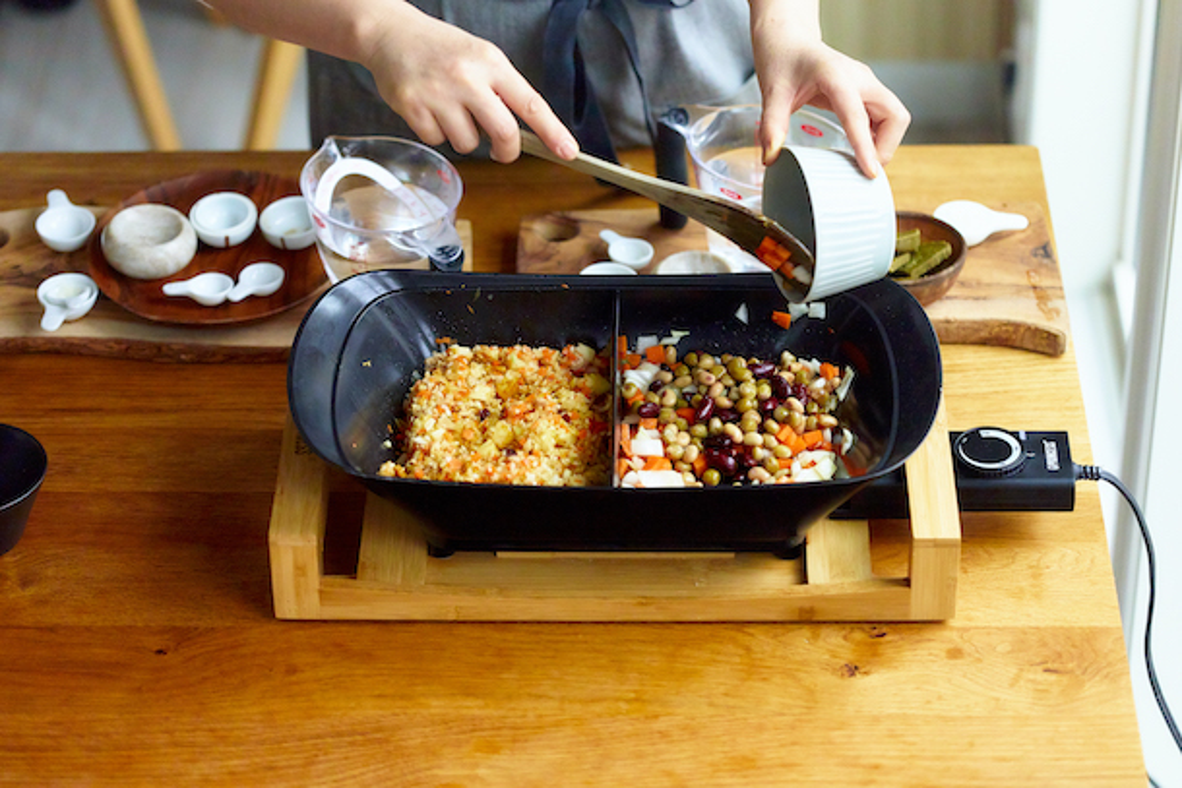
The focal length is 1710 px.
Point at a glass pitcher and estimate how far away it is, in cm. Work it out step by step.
Location: (382, 206)
Opposite edges: (301, 181), (454, 227)
Size in pixels = √((454 - 301)² + (227 - 181)²) = 160 px
Actual size ≈ 11.1 cm
Depth = focal length · actual size / size in pixels = 1710 · 11.1 / 160 = 118.6 cm
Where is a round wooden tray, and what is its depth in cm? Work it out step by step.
Location: (210, 256)
Opposite edges: (92, 270), (314, 246)
Size in pixels = √((314 - 92)² + (270 - 246)²) = 223 px
Actual size ≈ 15.6 cm
Depth = focal length · actual size / size in pixels = 1710 · 15.6 / 223 = 119.6 cm
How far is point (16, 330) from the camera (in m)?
1.158
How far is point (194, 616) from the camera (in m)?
0.999
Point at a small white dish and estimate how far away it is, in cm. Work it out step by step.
Location: (150, 241)
Opposite edges: (103, 242), (196, 241)
Size in pixels = √((196 - 103)² + (242 - 241)²) = 93 px
Actual size ≈ 6.4 cm
Depth = focal length · actual size / size in pixels = 1710 · 6.4 / 93 = 117.7 cm
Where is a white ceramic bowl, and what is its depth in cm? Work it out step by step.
Location: (832, 219)
Opposite edges: (797, 146), (859, 283)
Size in pixels = √((859 - 797)² + (283 - 146)²) = 150 px
Actual size ≈ 8.6 cm
Depth = focal length · actual size / size in pixels = 1710 · 8.6 / 150 = 98.0 cm
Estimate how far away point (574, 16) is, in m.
1.212
